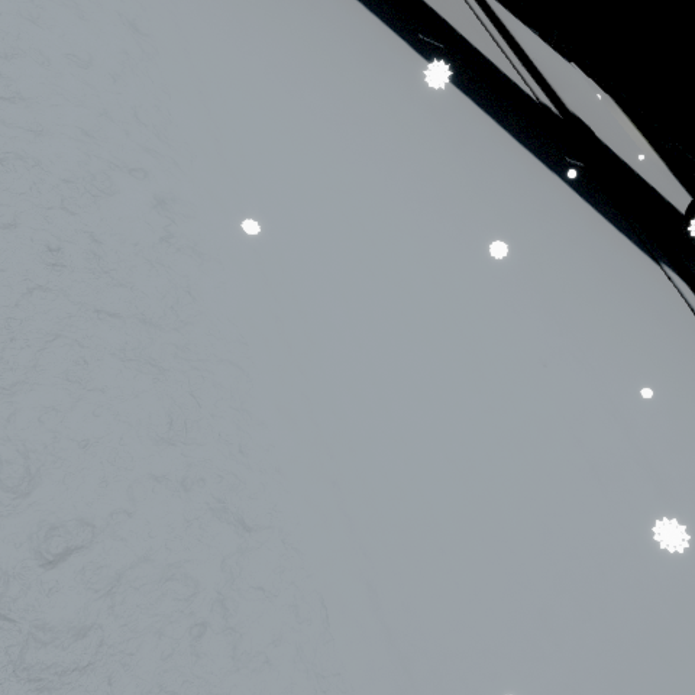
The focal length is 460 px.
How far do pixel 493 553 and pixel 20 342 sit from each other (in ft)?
10.9

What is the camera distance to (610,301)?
668 cm

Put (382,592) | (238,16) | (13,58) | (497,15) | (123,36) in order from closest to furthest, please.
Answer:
1. (382,592)
2. (13,58)
3. (123,36)
4. (238,16)
5. (497,15)

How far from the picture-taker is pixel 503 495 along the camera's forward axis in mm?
3746

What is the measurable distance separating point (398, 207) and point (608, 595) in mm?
4097

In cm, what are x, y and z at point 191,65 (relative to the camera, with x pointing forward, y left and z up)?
(455, 155, 279)

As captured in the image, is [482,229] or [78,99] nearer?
[78,99]

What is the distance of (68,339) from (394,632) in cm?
253

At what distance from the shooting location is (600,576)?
383cm

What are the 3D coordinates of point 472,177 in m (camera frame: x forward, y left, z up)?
(6.51, -1.75, 2.39)

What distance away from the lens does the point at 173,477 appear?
8.11 feet

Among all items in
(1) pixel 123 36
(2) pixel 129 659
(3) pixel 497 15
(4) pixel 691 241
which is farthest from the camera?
(3) pixel 497 15

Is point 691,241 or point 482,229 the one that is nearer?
point 482,229

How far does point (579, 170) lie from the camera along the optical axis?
9117 mm

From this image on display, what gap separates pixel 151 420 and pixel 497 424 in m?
2.89

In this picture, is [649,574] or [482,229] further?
[482,229]

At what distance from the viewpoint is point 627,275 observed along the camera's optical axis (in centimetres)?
753

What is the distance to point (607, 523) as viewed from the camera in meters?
4.21

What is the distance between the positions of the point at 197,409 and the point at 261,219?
6.26 ft

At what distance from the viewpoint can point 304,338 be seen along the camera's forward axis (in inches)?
139

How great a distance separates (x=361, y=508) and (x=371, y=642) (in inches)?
29.1

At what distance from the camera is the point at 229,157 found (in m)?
4.16

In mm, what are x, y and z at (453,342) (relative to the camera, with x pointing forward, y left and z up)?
(4424, -1009, 50)
